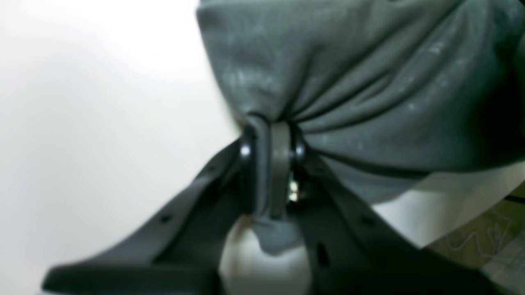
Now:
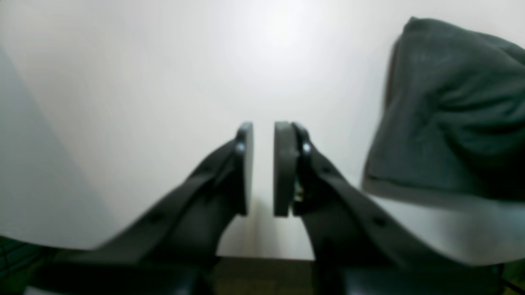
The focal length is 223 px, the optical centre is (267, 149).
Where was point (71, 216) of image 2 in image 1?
out of view
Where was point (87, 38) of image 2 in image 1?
out of view
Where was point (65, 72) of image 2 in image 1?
out of view
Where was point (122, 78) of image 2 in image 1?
out of view
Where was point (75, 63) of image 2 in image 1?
out of view
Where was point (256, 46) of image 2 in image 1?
out of view
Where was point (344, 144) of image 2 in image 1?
[127, 196]
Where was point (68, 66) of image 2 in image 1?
out of view
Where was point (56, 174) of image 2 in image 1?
out of view
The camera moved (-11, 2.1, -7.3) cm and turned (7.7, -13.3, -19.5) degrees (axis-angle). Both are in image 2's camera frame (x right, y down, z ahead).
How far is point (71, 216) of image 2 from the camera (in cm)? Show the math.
Match in image 1: out of view, so can't triangulate
Depth by eye ≈ 18.8 cm
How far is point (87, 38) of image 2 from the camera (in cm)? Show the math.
Match in image 1: out of view, so can't triangulate
Depth by eye ≈ 18.6 cm
